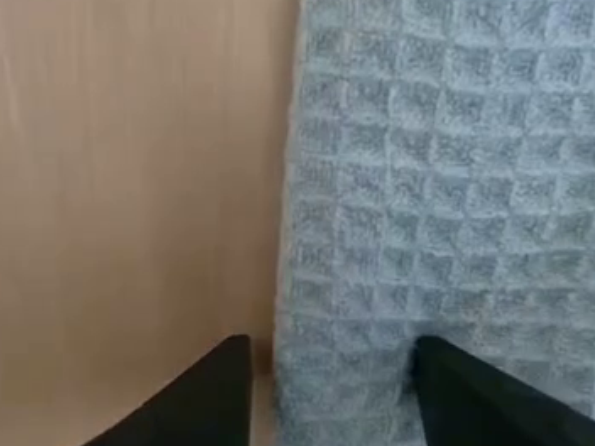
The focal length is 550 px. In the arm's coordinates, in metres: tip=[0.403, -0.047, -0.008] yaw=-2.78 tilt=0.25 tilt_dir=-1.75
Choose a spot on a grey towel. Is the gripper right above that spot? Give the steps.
Grey towel: pixel (526, 228)
Where the gripper would land: (324, 373)
Gap right in the picture ≈ 0.036 m
Gap up in the picture ≈ 0.029 m
Picture right, in the arm's axes = (cos(yaw), sin(yaw)) = (cos(-2.78), sin(-2.78)) = (-0.935, -0.354)
Picture up, in the arm's axes = (-sin(yaw), cos(yaw)) = (0.354, -0.935)
Move = gap right · picture right + gap up · picture up = 0.036 · (-0.935, -0.354) + 0.029 · (0.354, -0.935) = (-0.023, -0.040) m
Goal = tip + move = (0.403, -0.047) + (-0.023, -0.040) = (0.380, -0.087) m
Length of the move = √((-0.023)² + (-0.040)²) = 0.046 m
Lined up (within 0.02 m)? 0.046 ≥ 0.02, so no
